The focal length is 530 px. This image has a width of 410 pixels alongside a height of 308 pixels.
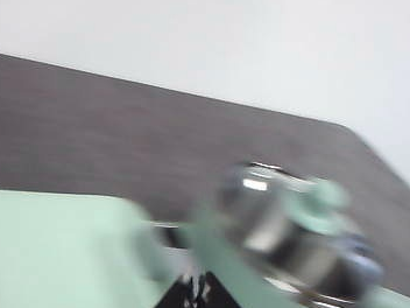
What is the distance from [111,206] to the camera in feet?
1.418

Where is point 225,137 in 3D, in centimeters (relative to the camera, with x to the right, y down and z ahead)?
(3.3, -2.7, 85.7)

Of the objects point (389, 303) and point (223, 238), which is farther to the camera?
point (389, 303)

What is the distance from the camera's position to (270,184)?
0.449 metres

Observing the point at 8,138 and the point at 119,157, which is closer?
the point at 8,138

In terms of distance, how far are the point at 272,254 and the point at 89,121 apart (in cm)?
39.4

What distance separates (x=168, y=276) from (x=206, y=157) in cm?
42.6

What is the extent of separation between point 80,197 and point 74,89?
1.183 feet

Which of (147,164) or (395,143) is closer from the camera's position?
(147,164)

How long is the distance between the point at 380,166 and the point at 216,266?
30.95 inches

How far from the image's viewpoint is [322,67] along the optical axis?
104.5 centimetres

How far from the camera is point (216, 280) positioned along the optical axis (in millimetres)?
112

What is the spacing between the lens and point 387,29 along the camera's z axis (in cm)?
105.7

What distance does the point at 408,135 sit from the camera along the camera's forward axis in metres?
1.352

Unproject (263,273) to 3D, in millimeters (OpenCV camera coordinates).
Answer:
(41, 83, 368)

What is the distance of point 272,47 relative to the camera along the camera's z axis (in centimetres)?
95.5

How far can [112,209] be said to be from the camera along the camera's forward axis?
43.0cm
